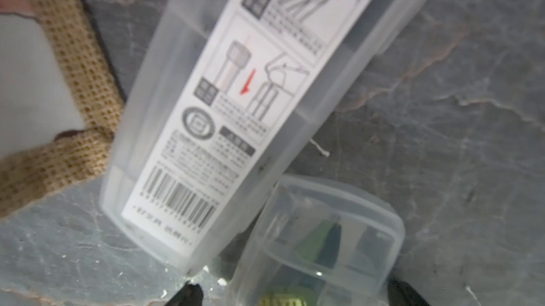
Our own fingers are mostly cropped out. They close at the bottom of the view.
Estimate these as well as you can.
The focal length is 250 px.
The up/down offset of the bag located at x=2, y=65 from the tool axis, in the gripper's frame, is 3 inches up.
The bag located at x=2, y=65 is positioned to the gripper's left.
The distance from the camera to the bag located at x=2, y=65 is 3 inches.
